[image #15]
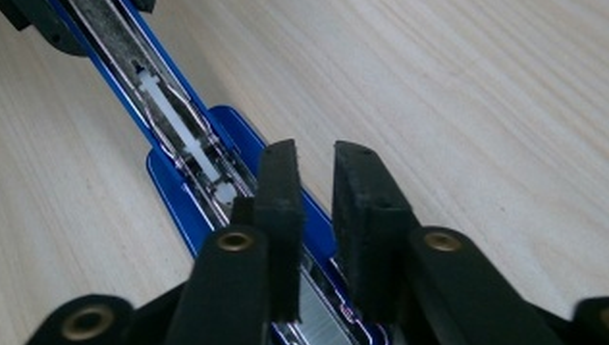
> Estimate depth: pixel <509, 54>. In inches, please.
about 8.0 inches
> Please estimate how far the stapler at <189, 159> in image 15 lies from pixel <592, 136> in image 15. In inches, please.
about 6.8 inches
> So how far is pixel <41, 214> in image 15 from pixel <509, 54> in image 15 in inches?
about 9.1 inches
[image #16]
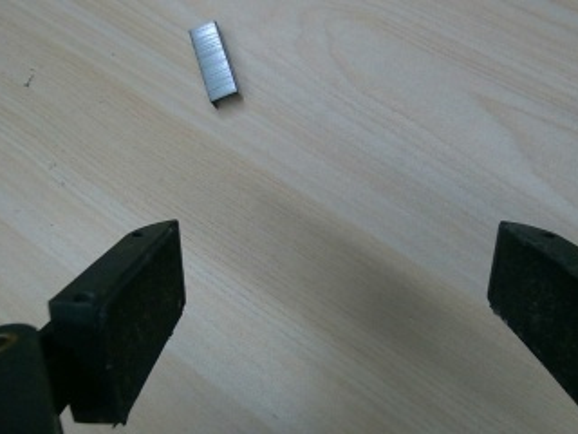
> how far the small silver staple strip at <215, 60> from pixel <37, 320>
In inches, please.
about 5.2 inches
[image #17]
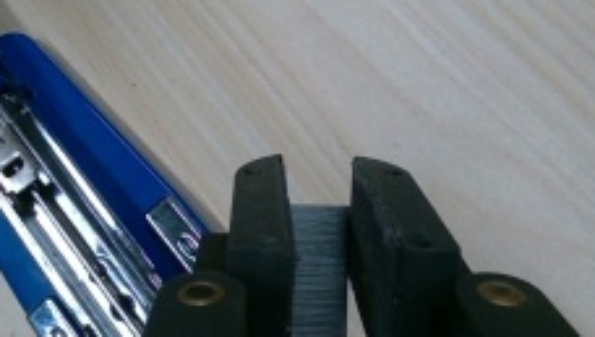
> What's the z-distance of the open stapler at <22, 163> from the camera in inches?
about 6.2 inches
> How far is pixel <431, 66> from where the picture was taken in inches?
about 7.2 inches
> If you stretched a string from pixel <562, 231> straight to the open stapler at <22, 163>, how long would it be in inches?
about 6.2 inches
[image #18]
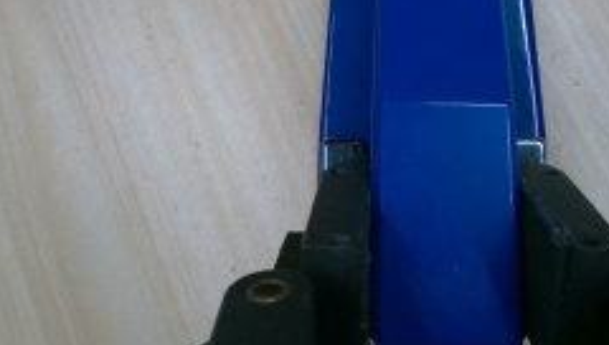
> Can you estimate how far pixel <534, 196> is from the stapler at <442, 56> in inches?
about 1.0 inches
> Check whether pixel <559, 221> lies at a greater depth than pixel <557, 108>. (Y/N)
N
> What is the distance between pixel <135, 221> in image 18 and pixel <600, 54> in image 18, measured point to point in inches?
about 5.2 inches
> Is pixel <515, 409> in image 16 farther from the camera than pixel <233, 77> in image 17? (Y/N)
N
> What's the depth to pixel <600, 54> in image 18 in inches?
about 5.4 inches
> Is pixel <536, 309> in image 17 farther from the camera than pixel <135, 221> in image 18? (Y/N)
N
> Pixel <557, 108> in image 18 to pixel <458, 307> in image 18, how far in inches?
about 3.2 inches
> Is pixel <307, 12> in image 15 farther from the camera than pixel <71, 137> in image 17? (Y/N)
Y
